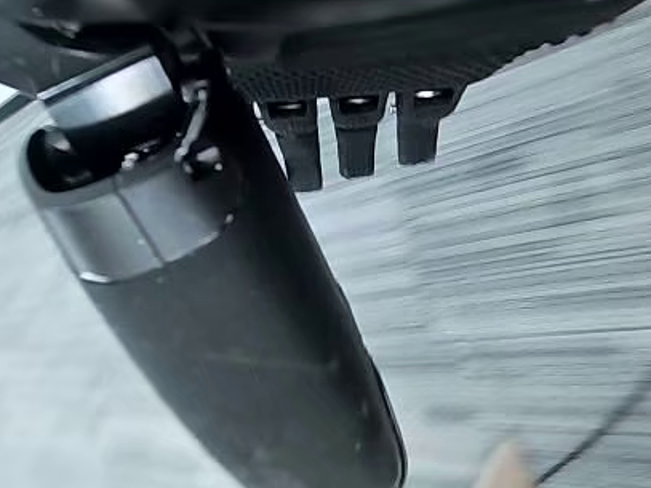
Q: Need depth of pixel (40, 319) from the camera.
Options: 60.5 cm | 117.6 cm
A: 117.6 cm
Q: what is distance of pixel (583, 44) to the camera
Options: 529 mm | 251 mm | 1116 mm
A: 529 mm
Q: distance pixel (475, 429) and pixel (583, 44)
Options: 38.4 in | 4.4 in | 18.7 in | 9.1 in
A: 18.7 in
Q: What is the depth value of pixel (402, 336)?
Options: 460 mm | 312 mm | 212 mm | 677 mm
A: 677 mm
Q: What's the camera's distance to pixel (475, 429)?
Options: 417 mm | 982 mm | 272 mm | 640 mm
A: 640 mm
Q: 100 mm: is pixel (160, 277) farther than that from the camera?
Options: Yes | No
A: No
